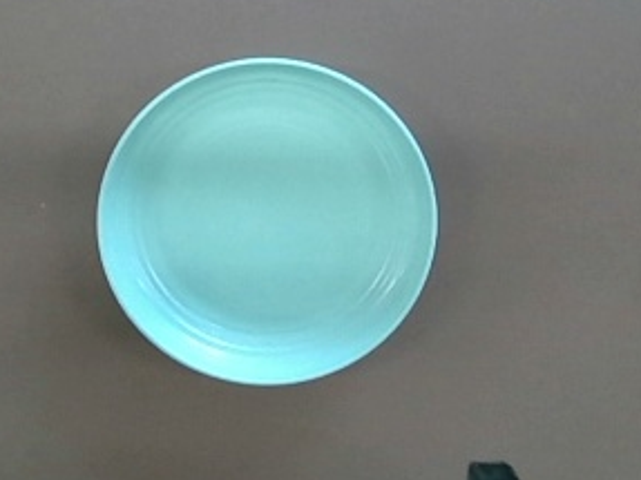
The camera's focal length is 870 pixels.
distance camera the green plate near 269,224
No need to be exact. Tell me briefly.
The camera is separated from the green plate near 269,224 by 53 centimetres.

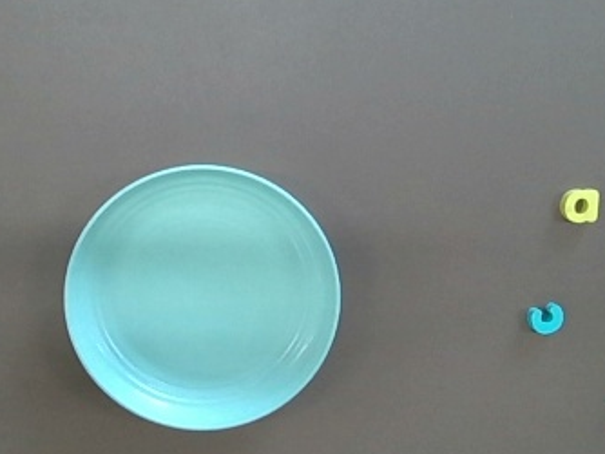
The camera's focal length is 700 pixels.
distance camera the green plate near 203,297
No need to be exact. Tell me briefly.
The camera is separated from the green plate near 203,297 by 52 centimetres.

